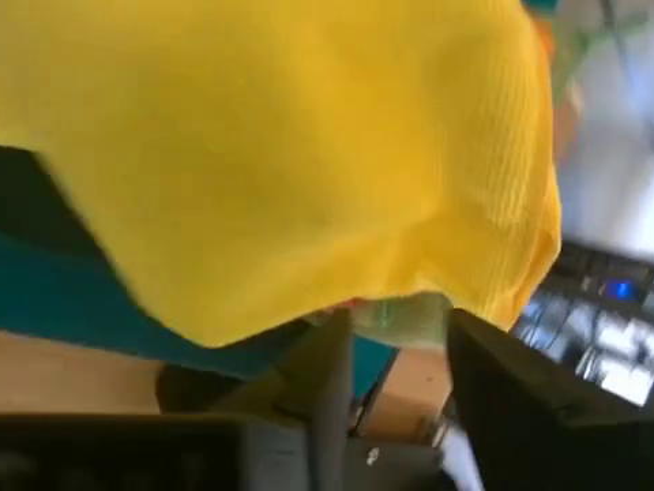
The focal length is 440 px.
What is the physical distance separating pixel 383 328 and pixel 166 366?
0.365 ft

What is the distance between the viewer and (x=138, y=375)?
221 mm

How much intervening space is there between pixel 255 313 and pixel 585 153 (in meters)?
2.35

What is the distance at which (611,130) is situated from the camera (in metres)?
2.14

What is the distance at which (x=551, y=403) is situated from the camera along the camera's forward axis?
59 mm

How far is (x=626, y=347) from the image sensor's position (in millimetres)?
1987

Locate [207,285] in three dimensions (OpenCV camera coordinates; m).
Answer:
(-0.033, 0.011, 0.125)

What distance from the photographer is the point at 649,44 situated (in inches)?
84.37

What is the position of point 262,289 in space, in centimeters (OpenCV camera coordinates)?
(-1.8, 1.3, 12.8)

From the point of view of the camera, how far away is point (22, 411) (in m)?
0.20

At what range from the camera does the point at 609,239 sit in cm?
240.7

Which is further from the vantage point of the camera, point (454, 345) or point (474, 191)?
point (474, 191)

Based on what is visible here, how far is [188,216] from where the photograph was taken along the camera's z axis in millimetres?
119

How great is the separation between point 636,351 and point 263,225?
242.0 cm

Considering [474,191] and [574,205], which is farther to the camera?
[574,205]

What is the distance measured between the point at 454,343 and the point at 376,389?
0.22 metres

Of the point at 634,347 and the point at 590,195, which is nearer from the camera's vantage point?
the point at 634,347

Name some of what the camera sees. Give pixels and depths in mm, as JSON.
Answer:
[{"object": "teal bin", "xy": [2, 285], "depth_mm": 135}, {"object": "yellow towel", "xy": [260, 162], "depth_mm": 114}]
